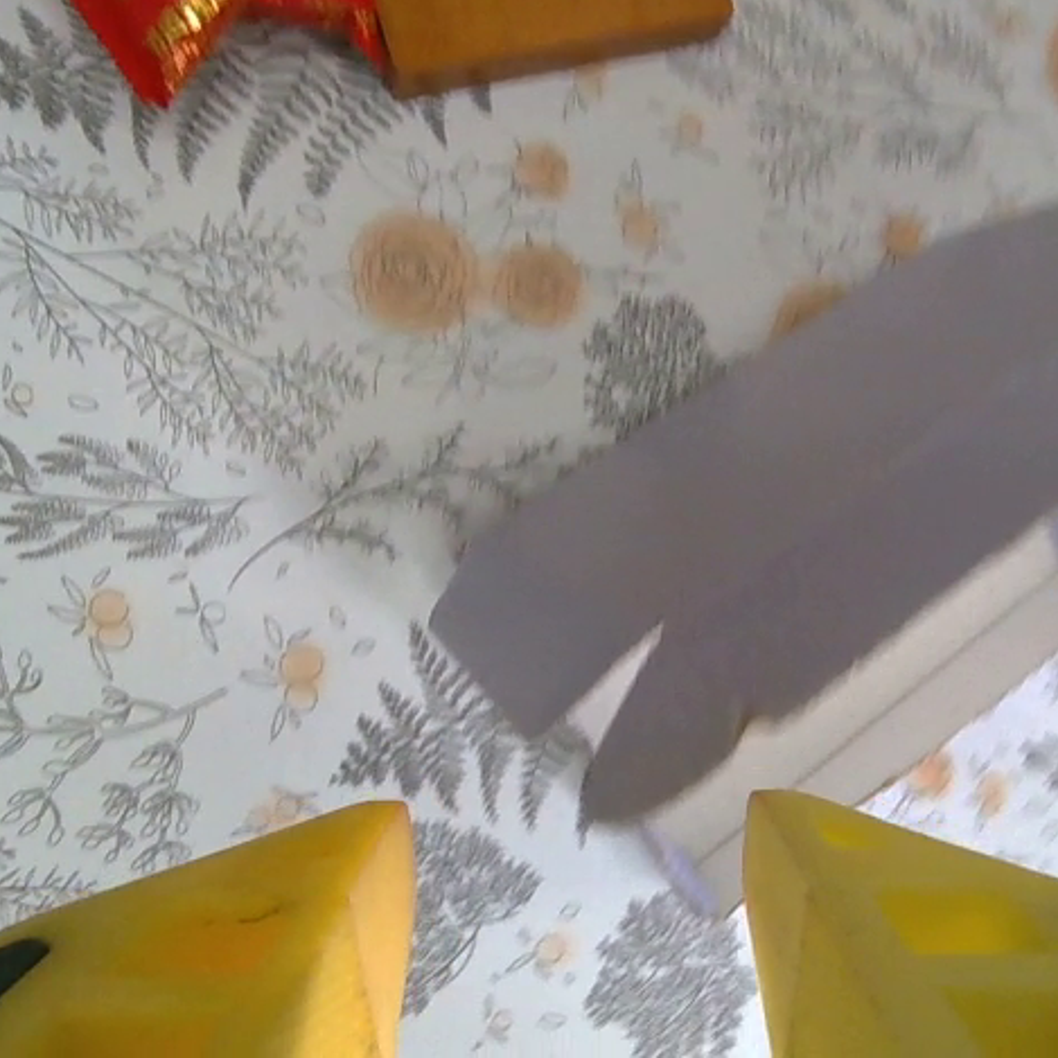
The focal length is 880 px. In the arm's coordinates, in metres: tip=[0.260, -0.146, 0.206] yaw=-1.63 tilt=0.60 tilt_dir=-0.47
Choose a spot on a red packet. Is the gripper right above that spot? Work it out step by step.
Red packet: pixel (210, 16)
Going straight down, the gripper lands at: (417, 685)
Gap right in the picture ≈ -0.061 m
Gap up in the picture ≈ 0.188 m
Picture right, in the arm's axes = (cos(yaw), sin(yaw)) = (cos(-1.63), sin(-1.63)) = (-0.059, -0.998)
Picture up, in the arm's axes = (-sin(yaw), cos(yaw)) = (0.998, -0.059)
Move = gap right · picture right + gap up · picture up = -0.061 · (-0.059, -0.998) + 0.188 · (0.998, -0.059) = (0.191, 0.050) m
Goal = tip + move = (0.260, -0.146) + (0.191, 0.050) = (0.451, -0.096) m
Distance to move = √(0.191² + 0.050²) = 0.197 m
Lined up (within 0.02 m)? 0.197 ≥ 0.02, so no
